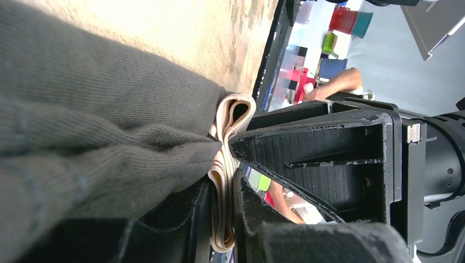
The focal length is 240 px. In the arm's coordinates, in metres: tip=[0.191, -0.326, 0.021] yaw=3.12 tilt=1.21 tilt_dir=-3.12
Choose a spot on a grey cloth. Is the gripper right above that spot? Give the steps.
Grey cloth: at (107, 110)
Going straight down, the gripper lands at: (223, 171)
Offset right in the image ≈ -0.046 m
Offset up in the image ≈ 0.084 m
Image right, in the arm's axes = (cos(yaw), sin(yaw)) = (cos(3.12), sin(3.12)) = (-1.000, 0.022)
Image up, in the arm's axes = (-sin(yaw), cos(yaw)) = (-0.022, -1.000)
Move = offset right × image right + offset up × image up = -0.046 × (-1.000, 0.022) + 0.084 × (-0.022, -1.000) = (0.044, -0.085) m
New position = tip + move = (0.191, -0.326) + (0.044, -0.085) = (0.235, -0.411) m
Length of the move = √(0.044² + (-0.085)²) = 0.096 m
Lined up (within 0.02 m)? 0.096 ≥ 0.02, so no
